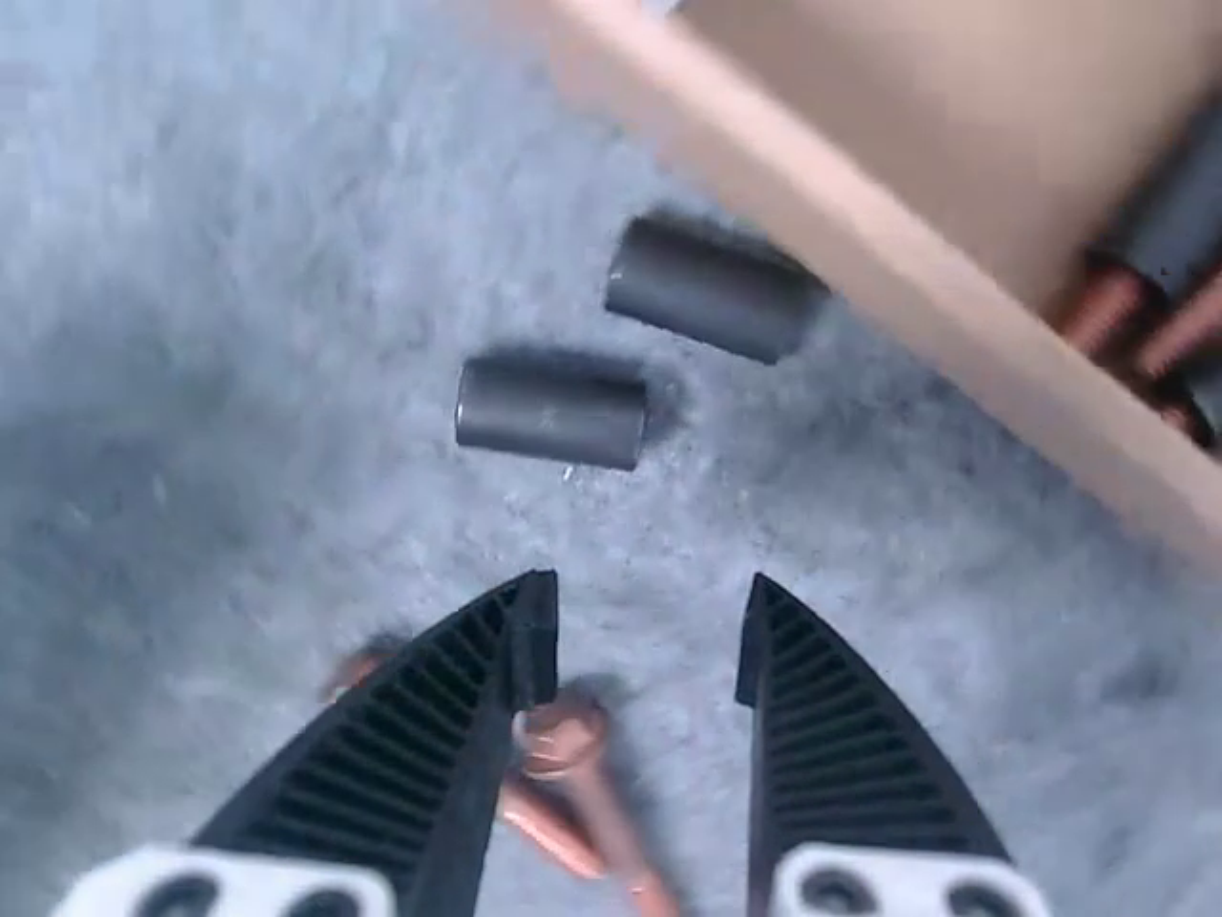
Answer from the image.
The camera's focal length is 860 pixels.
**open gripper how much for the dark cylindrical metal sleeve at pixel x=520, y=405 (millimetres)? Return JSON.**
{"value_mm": 16}

